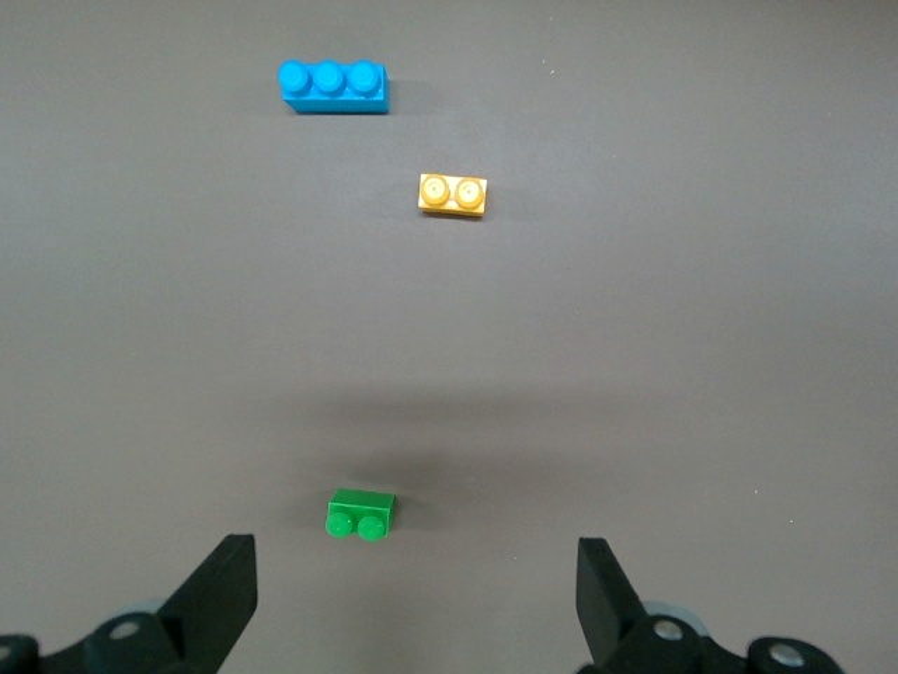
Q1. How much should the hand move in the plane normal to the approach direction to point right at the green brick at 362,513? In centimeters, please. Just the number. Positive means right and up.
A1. -8.1, -14.2

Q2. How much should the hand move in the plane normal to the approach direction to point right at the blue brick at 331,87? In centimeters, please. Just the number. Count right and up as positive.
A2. -9.8, +26.0

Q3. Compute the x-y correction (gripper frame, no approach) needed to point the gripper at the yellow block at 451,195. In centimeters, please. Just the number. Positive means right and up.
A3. +0.8, +16.7

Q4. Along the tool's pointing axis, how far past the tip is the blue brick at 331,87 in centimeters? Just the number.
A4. 34.0

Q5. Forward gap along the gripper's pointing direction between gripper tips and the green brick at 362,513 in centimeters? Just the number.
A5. 37.0

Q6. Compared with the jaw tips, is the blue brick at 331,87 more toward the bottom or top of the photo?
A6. top

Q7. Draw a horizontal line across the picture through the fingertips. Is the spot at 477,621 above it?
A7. no

